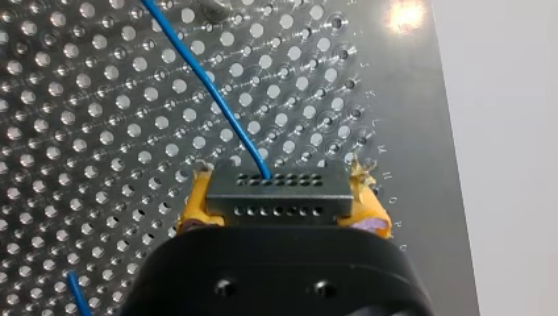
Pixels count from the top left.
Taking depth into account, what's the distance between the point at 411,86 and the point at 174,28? Roughly 0.160 metres
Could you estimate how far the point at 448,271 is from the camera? Roughly 0.307 metres
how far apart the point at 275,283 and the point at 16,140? Roughly 0.271 metres
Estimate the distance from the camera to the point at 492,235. Roughly 0.309 metres
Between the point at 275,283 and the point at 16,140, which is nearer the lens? The point at 275,283
